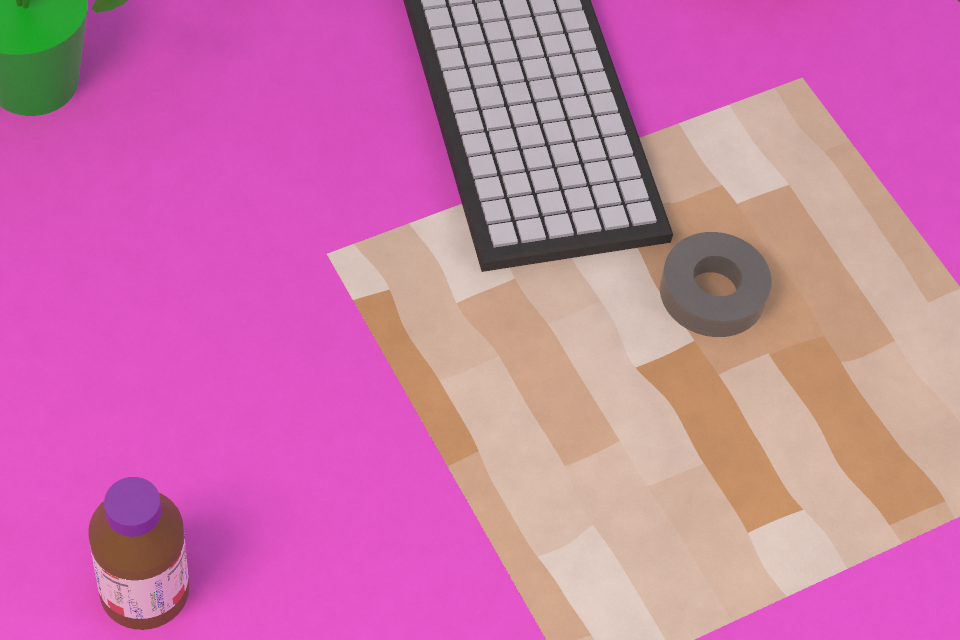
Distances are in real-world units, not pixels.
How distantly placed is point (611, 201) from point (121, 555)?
0.43m

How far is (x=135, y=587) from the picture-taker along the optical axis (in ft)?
3.74

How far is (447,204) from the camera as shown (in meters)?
1.37

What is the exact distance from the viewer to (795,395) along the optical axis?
4.291 feet

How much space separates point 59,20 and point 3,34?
0.121ft

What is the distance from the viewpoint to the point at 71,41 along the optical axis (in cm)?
133.2

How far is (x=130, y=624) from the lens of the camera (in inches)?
46.51

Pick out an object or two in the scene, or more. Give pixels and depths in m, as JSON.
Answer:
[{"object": "keyboard", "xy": [536, 130], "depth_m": 1.389}]

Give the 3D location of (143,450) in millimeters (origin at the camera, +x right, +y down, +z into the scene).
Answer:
(-205, 80, 1251)

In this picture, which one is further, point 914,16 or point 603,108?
point 914,16

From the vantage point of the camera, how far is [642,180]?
137.3cm

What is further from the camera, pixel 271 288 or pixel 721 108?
pixel 721 108

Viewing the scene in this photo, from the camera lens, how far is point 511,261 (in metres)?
1.34

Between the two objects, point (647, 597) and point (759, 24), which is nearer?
point (647, 597)

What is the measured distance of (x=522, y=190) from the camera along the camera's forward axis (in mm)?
1360

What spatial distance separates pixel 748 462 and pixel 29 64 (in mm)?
527

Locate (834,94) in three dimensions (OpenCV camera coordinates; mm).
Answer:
(251, -159, 1450)

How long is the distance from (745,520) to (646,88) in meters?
0.34
